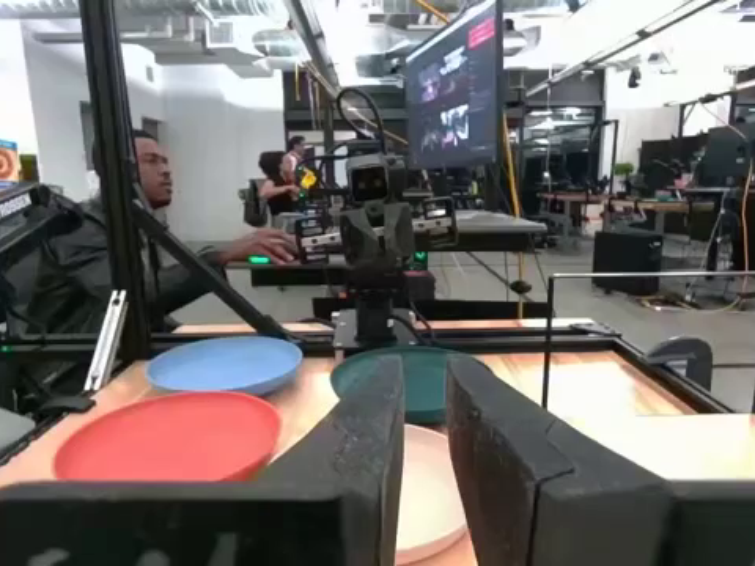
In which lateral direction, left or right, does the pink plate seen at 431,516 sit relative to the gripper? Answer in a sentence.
To line up with the pink plate seen at 431,516, the gripper must shift right.
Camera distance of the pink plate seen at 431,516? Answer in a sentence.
The depth of the pink plate seen at 431,516 is 16.1 in.
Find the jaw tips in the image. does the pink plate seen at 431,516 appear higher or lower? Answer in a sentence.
In the image, the pink plate seen at 431,516 appears lower than the jaw tips.
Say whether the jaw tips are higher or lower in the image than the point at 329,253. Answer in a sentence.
In the image, the jaw tips appear lower than the point at 329,253.
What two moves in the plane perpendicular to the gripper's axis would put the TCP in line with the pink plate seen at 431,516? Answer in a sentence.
Aligning the claw with the pink plate seen at 431,516 in gripper coordinates takes 1.2 in to the right and 10.3 in down.
